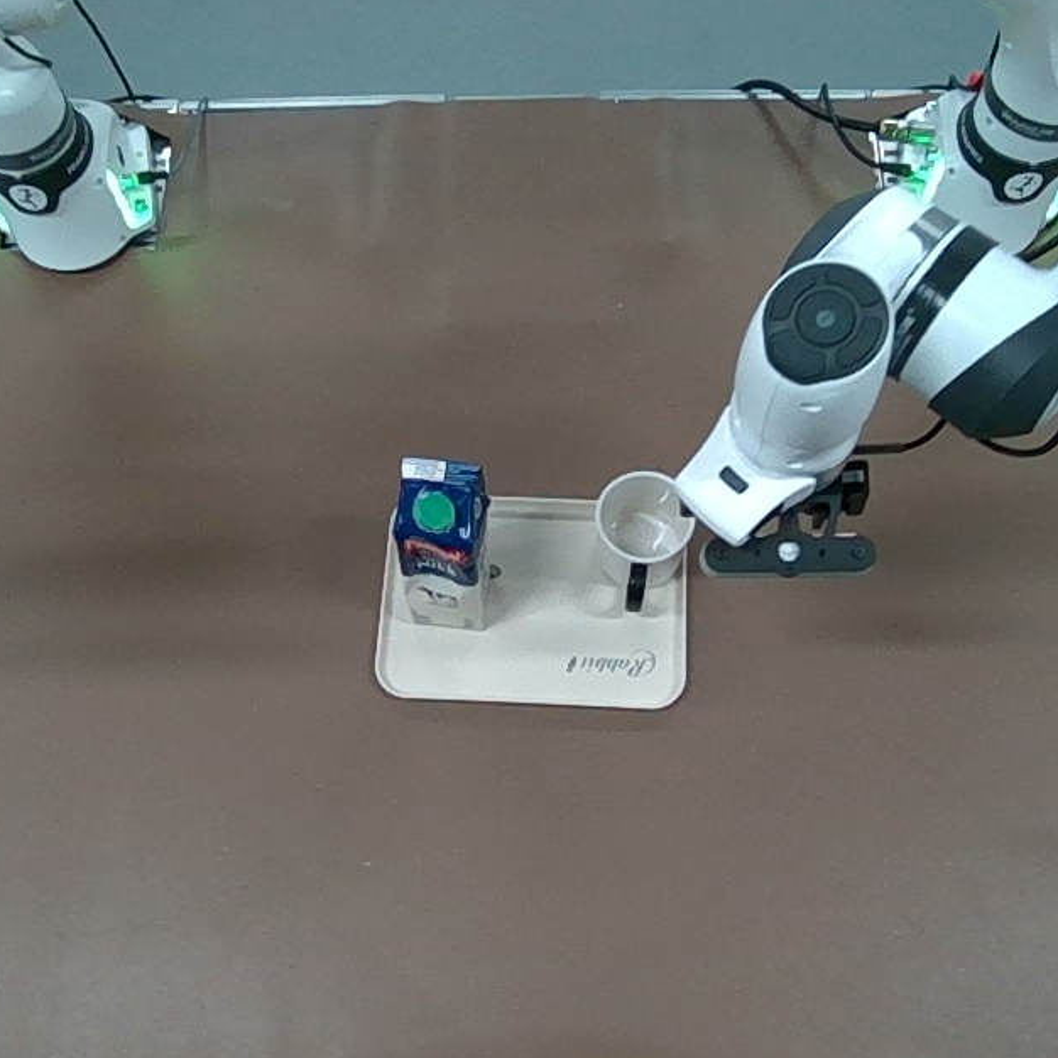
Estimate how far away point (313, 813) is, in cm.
106.2
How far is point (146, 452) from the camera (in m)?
1.203
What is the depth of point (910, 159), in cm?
127.8
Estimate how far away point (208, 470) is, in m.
1.191
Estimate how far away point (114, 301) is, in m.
1.273
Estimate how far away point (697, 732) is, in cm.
107.7
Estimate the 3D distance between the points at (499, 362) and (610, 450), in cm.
16.2
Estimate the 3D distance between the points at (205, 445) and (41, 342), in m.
0.237
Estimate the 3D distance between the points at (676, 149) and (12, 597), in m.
0.904
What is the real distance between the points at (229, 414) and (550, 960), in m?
0.664
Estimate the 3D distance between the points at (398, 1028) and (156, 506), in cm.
58.8
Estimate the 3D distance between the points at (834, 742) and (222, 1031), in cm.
62.5
